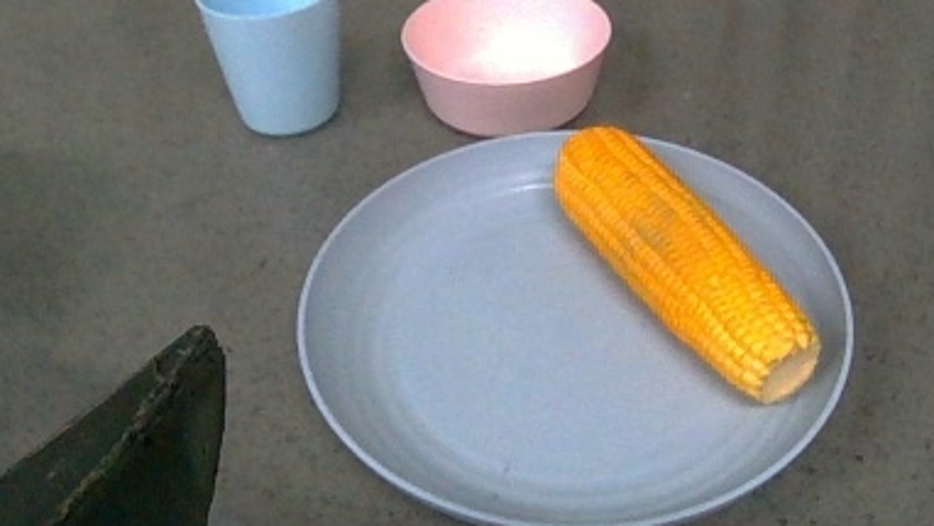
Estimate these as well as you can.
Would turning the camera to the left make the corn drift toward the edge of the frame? yes
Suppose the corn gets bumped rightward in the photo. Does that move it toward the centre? no
